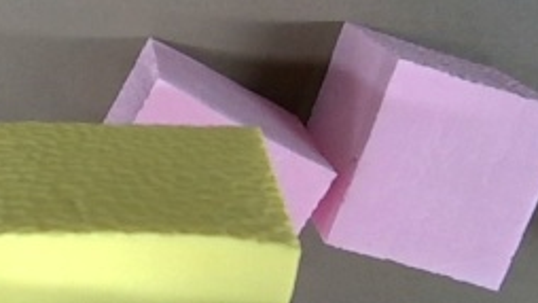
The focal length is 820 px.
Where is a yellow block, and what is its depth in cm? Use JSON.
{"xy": [109, 263], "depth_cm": 12.8}
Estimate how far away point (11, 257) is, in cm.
12.7
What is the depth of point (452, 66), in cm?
26.6
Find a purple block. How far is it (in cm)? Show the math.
Pixel: (443, 147)
Endpoints: (311, 124), (536, 197)
Size in pixels = √((536 - 311)² + (197 - 124)²) = 237 px
Physical size ≈ 7.7 cm
Depth = focal length · physical size / size in pixels = 820 · 7.7 / 237 = 26.6 cm
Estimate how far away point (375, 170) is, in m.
0.250
